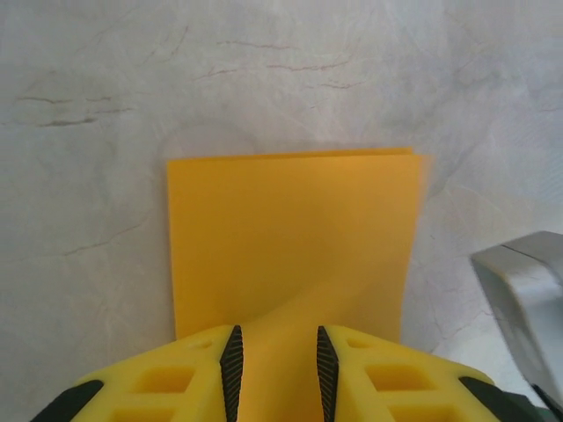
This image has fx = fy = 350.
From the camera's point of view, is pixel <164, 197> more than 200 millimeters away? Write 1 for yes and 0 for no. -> 0
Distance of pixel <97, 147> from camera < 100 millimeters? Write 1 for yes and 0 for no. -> 1
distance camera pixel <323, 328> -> 89 millimeters.
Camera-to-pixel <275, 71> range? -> 93 millimeters.
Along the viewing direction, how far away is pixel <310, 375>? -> 125 millimeters.
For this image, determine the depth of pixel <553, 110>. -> 188 millimeters.
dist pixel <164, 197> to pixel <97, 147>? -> 18 millimeters.
